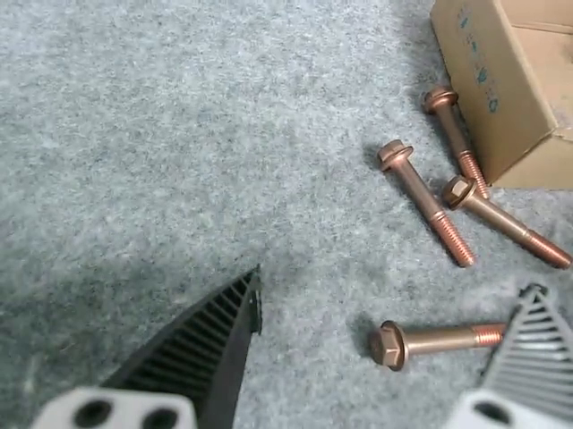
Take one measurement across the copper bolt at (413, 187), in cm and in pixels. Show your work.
Physical span ≈ 6.4 cm
Opposite edges: (388, 143), (451, 254)
Apparent span = √((451 - 388)² + (254 - 143)²) = 128 px
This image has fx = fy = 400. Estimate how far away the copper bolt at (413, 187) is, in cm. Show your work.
Distance = focal length × physical span / apparent span = 400 × 6.4 / 128 = 20.0 cm
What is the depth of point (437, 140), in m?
0.233
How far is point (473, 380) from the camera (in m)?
0.170
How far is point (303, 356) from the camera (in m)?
0.162
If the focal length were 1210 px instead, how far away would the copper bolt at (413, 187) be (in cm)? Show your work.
Distance = focal length × physical span / apparent span = 1210 × 6.4 / 128 = 60.5 cm
